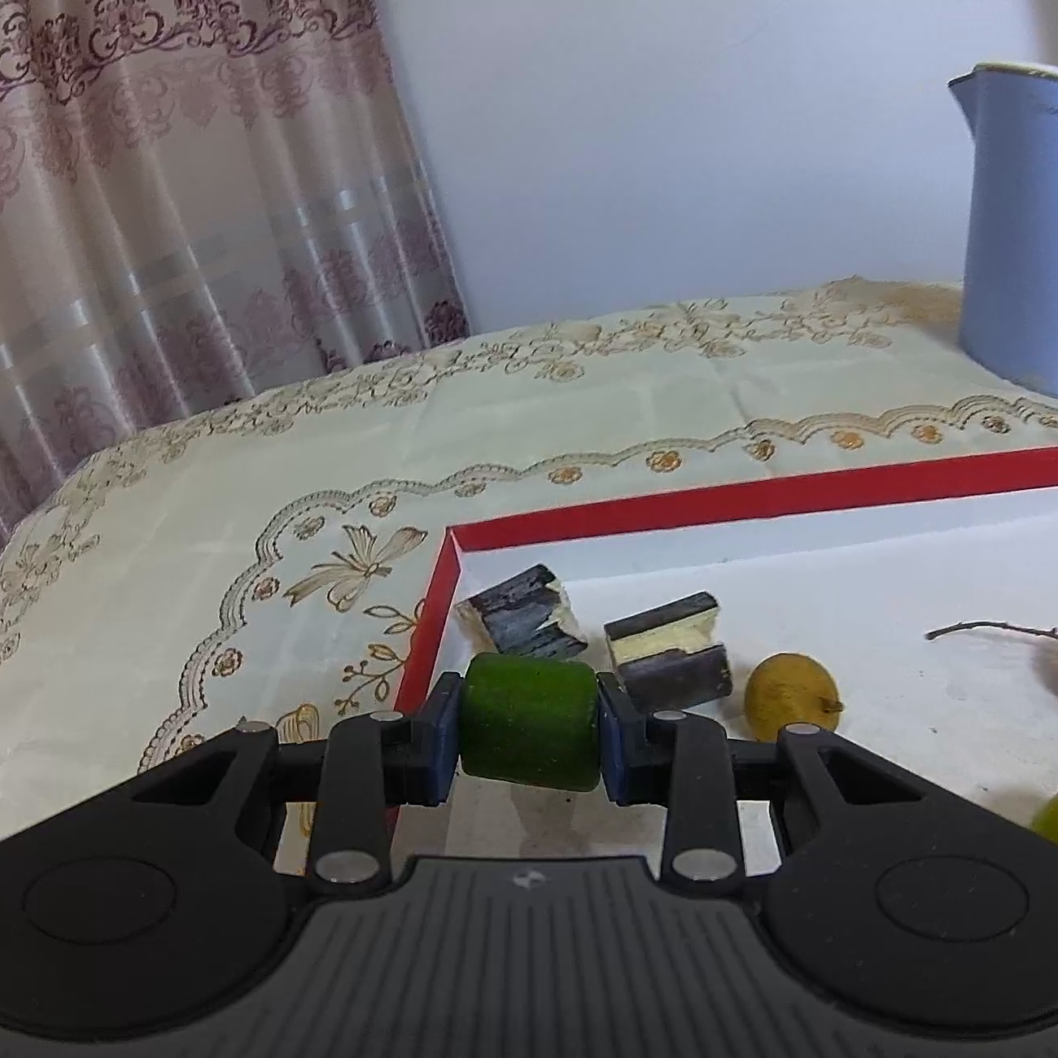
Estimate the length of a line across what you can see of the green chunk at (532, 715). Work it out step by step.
Real span: about 2.9 cm
Edges: (525, 783), (538, 658)
Span in pixels = sqrt((538 - 525)^2 + (783 - 658)^2) = 126 px
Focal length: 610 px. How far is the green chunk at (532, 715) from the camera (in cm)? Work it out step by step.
Depth = focal length * real span / span in pixels = 610 * 2.9 / 126 = 14.0 cm
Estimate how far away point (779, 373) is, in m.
0.370
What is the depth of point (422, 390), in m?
0.460
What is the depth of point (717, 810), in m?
0.070
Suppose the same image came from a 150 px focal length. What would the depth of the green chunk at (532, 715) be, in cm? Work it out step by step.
Depth = focal length * real span / span in pixels = 150 * 2.9 / 126 = 3.5 cm
